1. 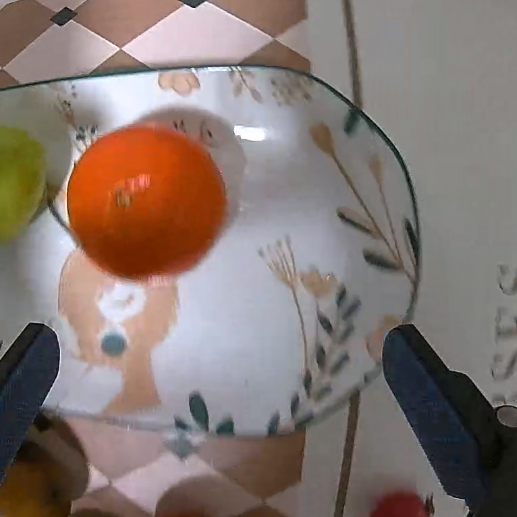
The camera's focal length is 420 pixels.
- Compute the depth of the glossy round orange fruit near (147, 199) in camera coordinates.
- 14.3 cm
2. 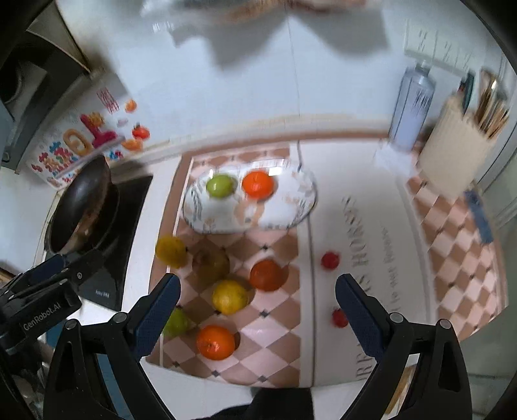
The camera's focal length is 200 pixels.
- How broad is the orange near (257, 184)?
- 6.4 cm
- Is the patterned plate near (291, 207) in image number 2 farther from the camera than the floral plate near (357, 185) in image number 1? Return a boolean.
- true
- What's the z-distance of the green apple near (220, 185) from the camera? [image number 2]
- 38.8 cm
